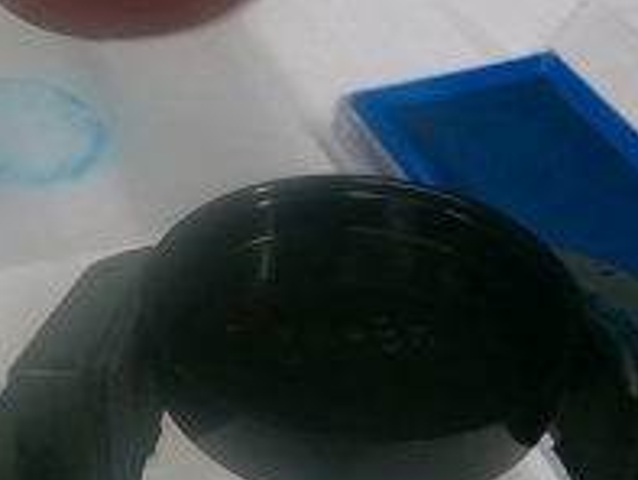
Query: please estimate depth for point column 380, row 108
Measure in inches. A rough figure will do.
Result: 9 inches
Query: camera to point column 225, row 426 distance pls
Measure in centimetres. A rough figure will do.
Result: 8 centimetres
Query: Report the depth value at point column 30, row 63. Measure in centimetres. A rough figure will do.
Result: 22 centimetres
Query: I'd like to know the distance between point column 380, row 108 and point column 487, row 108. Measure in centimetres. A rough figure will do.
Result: 4 centimetres
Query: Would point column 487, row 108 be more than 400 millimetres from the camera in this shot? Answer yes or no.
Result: No
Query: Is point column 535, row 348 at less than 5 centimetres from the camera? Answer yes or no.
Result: No
